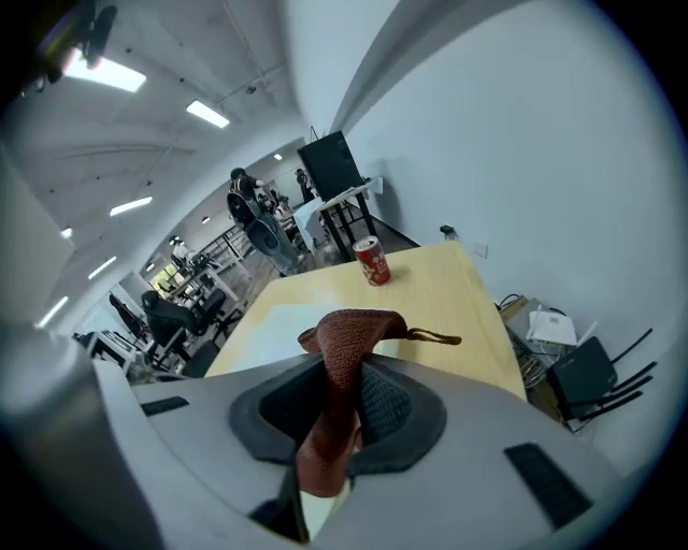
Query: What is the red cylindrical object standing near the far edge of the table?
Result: It is a drink can.
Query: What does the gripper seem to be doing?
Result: Holding up a reddish-brown cloth item
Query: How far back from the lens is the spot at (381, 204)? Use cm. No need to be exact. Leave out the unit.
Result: 200
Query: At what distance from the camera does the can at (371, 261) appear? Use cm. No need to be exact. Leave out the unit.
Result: 29
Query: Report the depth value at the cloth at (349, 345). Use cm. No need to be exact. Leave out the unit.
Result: 9
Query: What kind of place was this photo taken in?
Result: It is a large indoor room like an office or workshop, with white walls and ceiling lights.
